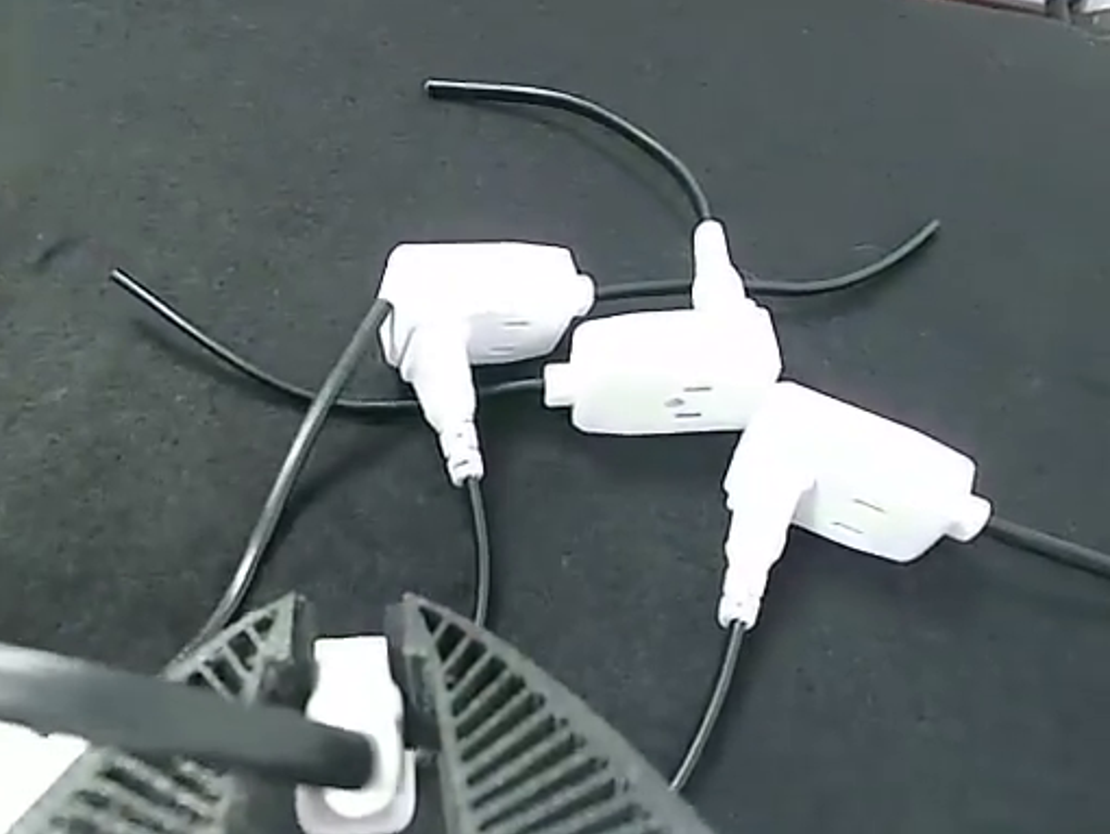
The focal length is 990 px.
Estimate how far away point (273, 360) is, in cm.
26.9
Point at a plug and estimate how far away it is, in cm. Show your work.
Position in the image: (830, 469)
Opposite edges: (784, 381), (849, 548)
Span in pixels = sqrt((849 - 784)**2 + (548 - 381)**2) = 179 px
True span ~ 4.3 cm
Depth = focal length * true span / span in pixels = 990 * 4.3 / 179 = 23.8 cm
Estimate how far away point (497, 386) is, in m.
0.262
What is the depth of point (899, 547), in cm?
23.3
